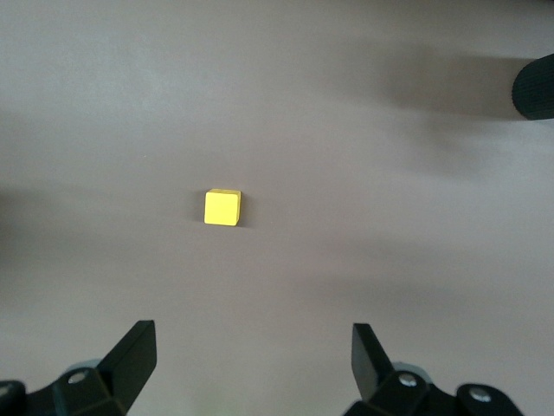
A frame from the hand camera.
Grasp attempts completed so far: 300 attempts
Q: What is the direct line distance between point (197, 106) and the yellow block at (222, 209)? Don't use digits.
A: Seventeen centimetres
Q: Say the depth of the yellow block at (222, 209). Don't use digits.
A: Fifty-one centimetres
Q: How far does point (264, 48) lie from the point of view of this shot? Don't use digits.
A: Fifty-two centimetres
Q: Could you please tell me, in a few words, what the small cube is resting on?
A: A plain greyish surface
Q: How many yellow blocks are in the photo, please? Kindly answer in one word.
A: One
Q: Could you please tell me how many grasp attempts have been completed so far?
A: 300 attempts
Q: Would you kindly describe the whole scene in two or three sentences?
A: A small yellow block sits on a plain, greyish surface with soft shadows. Two black gripper fingers reach in from the bottom edge of the photo. A dark, rounded object is partly visible at the right edge, near the top.
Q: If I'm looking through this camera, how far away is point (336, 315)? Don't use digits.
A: Sixty centimetres
